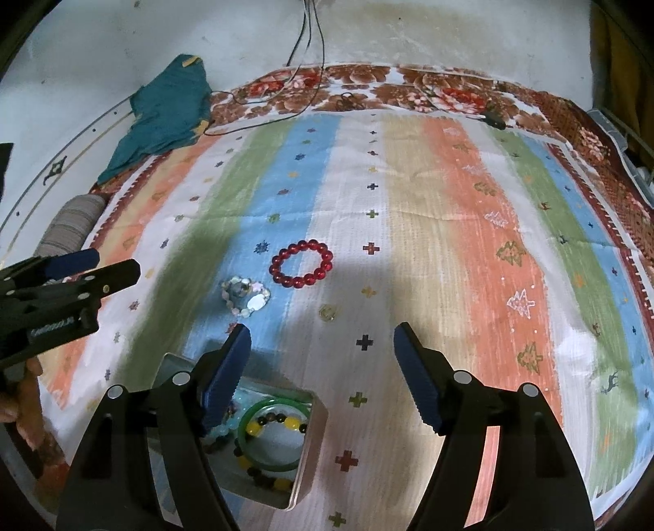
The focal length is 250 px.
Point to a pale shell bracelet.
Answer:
(256, 303)

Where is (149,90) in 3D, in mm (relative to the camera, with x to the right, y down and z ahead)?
(-795, -794, 704)

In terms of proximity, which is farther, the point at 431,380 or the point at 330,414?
the point at 330,414

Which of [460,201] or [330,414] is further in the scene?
[460,201]

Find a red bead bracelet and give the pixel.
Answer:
(303, 247)

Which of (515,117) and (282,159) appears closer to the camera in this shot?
(282,159)

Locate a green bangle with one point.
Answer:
(244, 424)

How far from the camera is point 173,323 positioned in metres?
0.267

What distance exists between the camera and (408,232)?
0.997 feet

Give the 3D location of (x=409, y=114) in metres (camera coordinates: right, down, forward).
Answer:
(0.213, -0.391, 0.536)

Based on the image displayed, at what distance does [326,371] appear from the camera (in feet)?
0.733

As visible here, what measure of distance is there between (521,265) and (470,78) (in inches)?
30.97

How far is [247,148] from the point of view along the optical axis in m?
0.514

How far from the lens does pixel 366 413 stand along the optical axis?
0.191m

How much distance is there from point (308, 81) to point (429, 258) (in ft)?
2.648

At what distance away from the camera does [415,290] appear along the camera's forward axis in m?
0.259

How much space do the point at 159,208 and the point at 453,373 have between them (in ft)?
1.811

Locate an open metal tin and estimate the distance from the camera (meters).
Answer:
(315,429), 0.153 meters

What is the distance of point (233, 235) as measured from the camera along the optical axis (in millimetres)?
351

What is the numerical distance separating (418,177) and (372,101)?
391 millimetres

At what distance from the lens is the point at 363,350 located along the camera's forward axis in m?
0.229
